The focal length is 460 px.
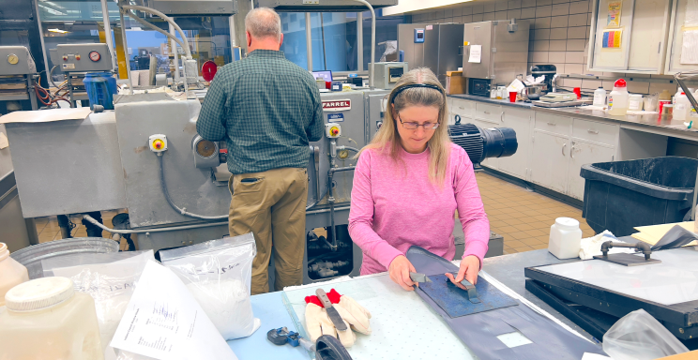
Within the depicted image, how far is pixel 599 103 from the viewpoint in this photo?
4363mm

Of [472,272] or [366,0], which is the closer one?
[472,272]

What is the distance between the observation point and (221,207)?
2.48 metres

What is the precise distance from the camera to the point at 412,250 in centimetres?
144

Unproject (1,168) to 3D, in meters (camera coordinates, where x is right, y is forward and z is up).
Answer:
(-1.76, 2.35, 0.06)

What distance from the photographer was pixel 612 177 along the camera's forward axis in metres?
1.96

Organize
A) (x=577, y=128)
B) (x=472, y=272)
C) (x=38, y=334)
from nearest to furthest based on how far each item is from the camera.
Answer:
1. (x=38, y=334)
2. (x=472, y=272)
3. (x=577, y=128)

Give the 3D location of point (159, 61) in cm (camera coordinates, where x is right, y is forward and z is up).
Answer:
(-260, 635, 162)

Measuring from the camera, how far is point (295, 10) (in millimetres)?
3836

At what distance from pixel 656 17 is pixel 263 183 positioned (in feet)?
11.6

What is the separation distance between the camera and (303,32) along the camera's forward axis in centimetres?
664

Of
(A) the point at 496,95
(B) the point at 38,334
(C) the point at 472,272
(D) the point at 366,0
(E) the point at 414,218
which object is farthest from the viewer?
(A) the point at 496,95

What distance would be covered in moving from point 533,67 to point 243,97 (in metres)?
4.02

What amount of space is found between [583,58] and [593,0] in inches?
26.3

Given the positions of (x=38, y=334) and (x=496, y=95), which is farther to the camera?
(x=496, y=95)

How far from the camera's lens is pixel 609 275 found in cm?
114

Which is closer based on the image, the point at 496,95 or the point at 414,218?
the point at 414,218

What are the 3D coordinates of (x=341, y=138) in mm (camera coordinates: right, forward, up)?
(-45, 2621, 236)

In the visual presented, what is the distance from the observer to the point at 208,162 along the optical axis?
2.27 metres

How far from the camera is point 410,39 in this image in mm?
6371

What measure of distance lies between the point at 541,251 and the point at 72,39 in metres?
6.75

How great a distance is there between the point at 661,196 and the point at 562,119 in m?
2.66

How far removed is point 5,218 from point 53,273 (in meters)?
1.70
